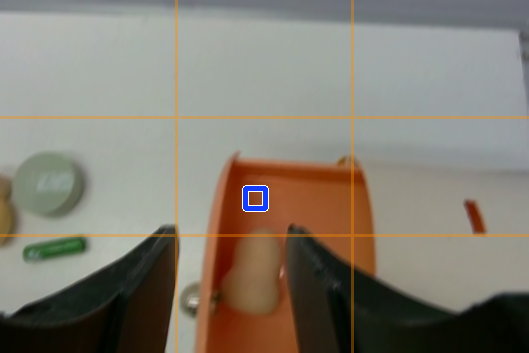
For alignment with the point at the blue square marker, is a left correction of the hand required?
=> no
